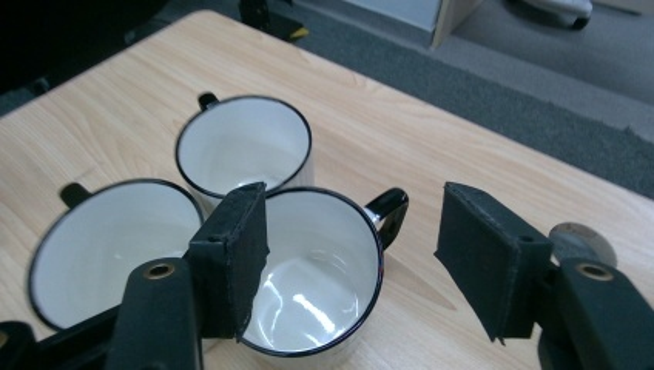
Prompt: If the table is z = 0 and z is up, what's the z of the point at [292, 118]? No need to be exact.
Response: Approximately 92 mm

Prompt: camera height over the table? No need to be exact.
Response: Approximately 254 mm

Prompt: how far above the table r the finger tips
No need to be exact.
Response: Approximately 158 mm

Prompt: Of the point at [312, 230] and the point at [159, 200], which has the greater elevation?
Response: The point at [159, 200]

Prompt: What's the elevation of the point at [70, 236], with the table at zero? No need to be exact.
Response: Approximately 89 mm

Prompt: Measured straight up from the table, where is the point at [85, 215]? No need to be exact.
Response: Approximately 91 mm

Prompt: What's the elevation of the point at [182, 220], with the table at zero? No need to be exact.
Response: Approximately 82 mm

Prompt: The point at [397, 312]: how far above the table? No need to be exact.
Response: Approximately 0 mm

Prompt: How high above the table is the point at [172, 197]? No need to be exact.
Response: Approximately 91 mm

